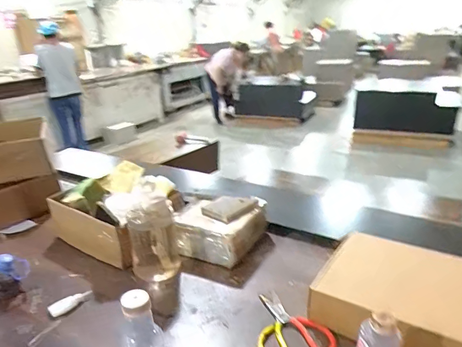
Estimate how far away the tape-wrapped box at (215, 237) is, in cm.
102.2
